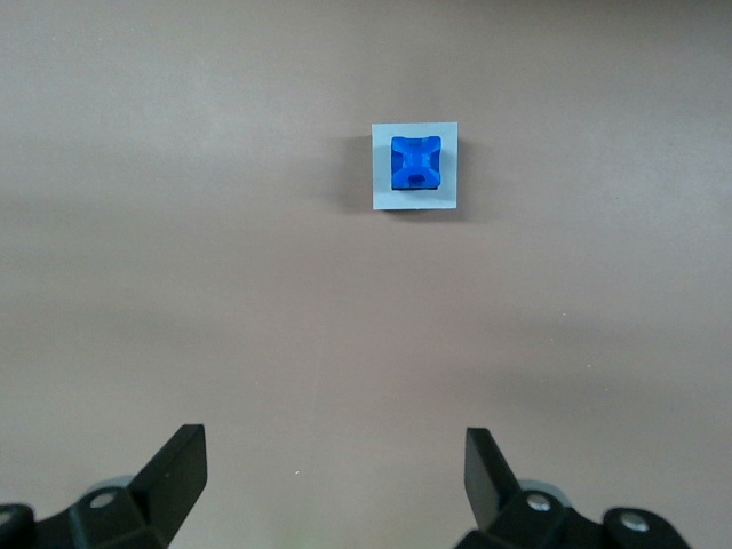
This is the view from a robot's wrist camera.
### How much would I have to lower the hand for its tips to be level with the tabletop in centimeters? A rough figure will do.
The drop is 42 cm.

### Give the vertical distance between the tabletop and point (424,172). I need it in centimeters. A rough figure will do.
It's 11 cm up.

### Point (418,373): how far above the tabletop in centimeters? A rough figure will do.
It's 0 cm up.

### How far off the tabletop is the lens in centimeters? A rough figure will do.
It's 56 cm up.

